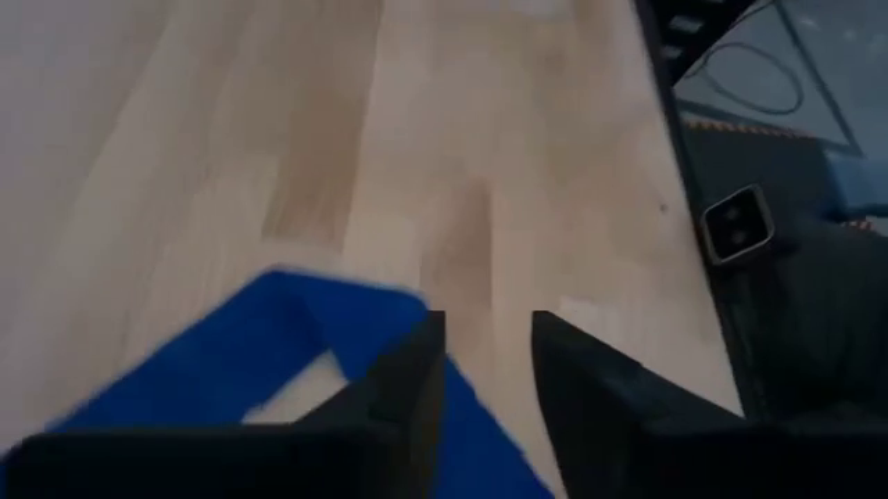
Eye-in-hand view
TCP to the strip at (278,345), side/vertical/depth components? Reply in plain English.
9 cm to the left, 6 cm down and 9 cm forward, gripper frame.
